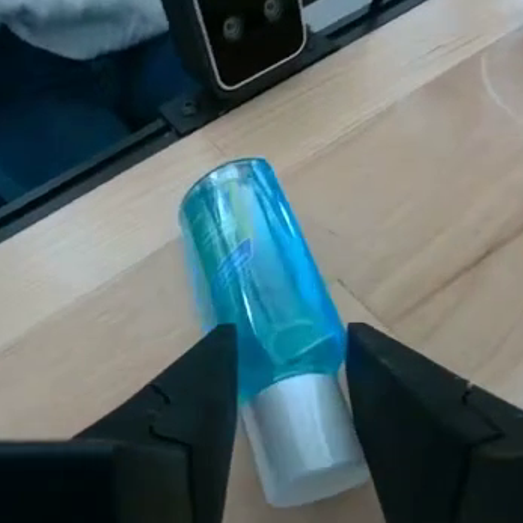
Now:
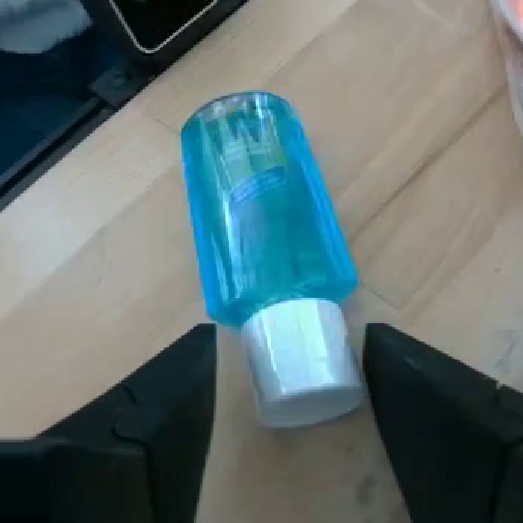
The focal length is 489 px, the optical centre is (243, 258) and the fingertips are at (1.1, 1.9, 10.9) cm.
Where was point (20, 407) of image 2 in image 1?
[25, 423]
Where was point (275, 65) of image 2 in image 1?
[347, 124]
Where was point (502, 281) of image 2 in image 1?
out of view
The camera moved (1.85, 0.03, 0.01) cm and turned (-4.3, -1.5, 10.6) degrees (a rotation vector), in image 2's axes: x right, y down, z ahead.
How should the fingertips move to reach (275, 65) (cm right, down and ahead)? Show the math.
In image 1: (347, 124)
Lens distortion: small
Corrected for the turn = (347, 124) rotated by (4.3, 1.5, -10.6) degrees = (332, 64)
Parallax in x = 332 - 275 = 57 px
Pixels from centre = 332 - 243 = 89 px
Depth = (focal length * move right - pixels from centre * move ahead) / parallax = (489 * 1.85 - 89 * 0.01) / 57 = (904.65 - 0.89) / 57 = 903.76 / 57 = 15.9 cm
Right of the camera = (x - centre x) * depth / focal length = (275 - 243) * 15.9 / 489 = 1.0 cm
Down from the camera = (y - centre y) * depth / focal length = (65 - 258) * 15.9 / 489 = -6.3 cm
From the fingertips = (right, down, depth) - fingertips = (1.0, -6.3, 15.9) - (1.1, 1.9, 10.9) = (-0.1, -8.2, 5.0) cm
Between the fingers? no
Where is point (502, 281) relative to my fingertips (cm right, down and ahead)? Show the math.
In image 1: out of view, so can't triangulate
Depth by eye ≈ 10.1 cm
Right of the camera = (x - centre x) * depth / focal length = (502 - 243) * 10.1 / 489 = 5.3 cm
Down from the camera = (y - centre y) * depth / focal length = (281 - 258) * 10.1 / 489 = 0.5 cm
From the fingertips = (right, down, depth) - fingertips = (5.3, 0.5, 10.1) - (1.1, 1.9, 10.9) = (4.2, -1.4, -0.8) cm
Between the fingers? maybe
